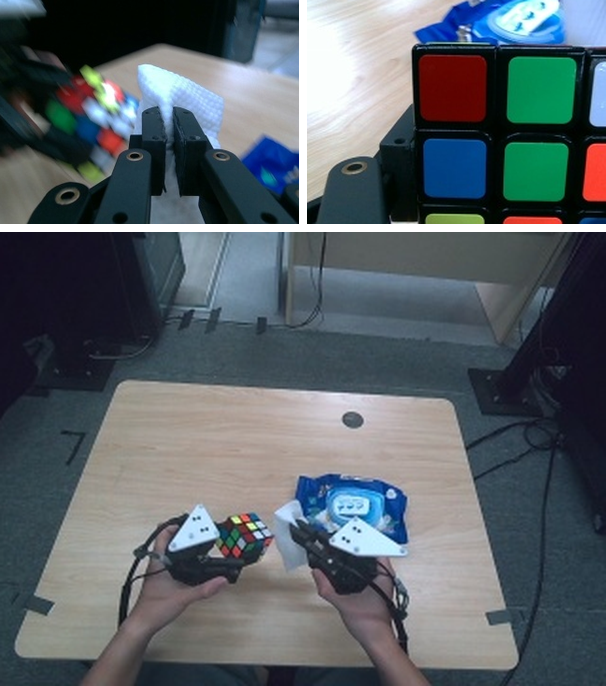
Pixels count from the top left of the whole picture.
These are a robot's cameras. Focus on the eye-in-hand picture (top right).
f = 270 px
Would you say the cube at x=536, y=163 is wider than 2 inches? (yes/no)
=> no
